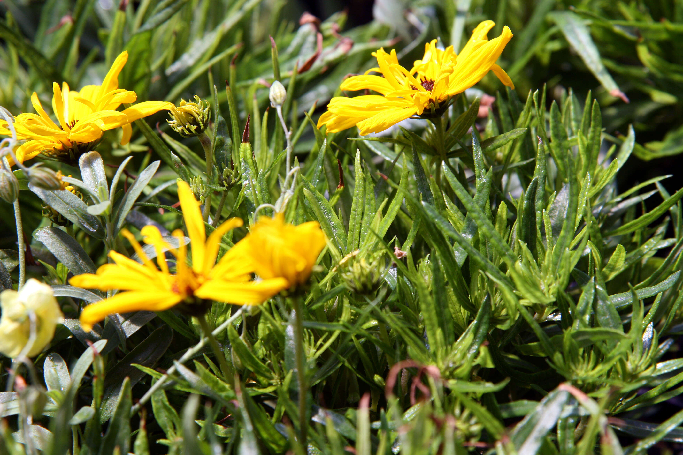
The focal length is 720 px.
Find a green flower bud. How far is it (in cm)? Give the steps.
Location: (362, 271)
Edges: (339, 270), (384, 273)
Apparent span = sqrt((384 - 339)^2 + (273 - 270)^2) = 45 px
Real span ≈ 1.3 cm
Distance = focal length * real span / apparent span = 720 * 1.3 / 45 = 20.8 cm
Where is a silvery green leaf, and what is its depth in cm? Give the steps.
Location: (132, 372)
Edges: (100, 419), (168, 326)
Apparent span = sqrt((168 - 100)^2 + (419 - 326)^2) = 115 px
Real span ≈ 3.8 cm
Distance = focal length * real span / apparent span = 720 * 3.8 / 115 = 23.8 cm
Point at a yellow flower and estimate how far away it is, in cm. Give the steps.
Location: (184, 279)
Edges: (73, 285), (282, 279)
Apparent span = sqrt((282 - 73)^2 + (285 - 279)^2) = 209 px
Real span ≈ 5.4 cm
Distance = focal length * real span / apparent span = 720 * 5.4 / 209 = 18.6 cm
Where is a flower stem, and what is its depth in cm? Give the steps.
Location: (300, 366)
Edges: (297, 295), (304, 445)
Apparent span = sqrt((304 - 297)^2 + (445 - 295)^2) = 150 px
Real span ≈ 4.0 cm
Distance = focal length * real span / apparent span = 720 * 4.0 / 150 = 19.2 cm
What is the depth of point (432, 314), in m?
0.205
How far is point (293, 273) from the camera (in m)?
0.177
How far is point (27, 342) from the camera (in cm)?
19.1
